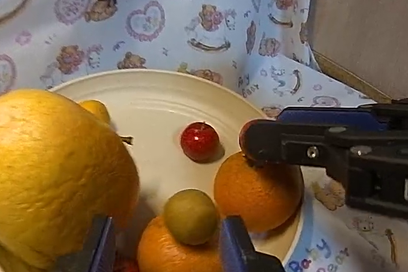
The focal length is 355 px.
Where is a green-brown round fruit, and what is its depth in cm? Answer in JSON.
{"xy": [192, 216], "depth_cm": 13.9}
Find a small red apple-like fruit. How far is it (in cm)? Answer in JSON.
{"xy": [199, 141], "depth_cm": 22.9}
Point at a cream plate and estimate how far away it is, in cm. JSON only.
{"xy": [165, 99], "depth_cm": 26.8}
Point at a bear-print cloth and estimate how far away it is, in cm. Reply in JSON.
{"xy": [49, 18], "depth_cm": 22.4}
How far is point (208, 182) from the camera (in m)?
0.22
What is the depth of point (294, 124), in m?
0.14
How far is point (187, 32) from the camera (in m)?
0.30
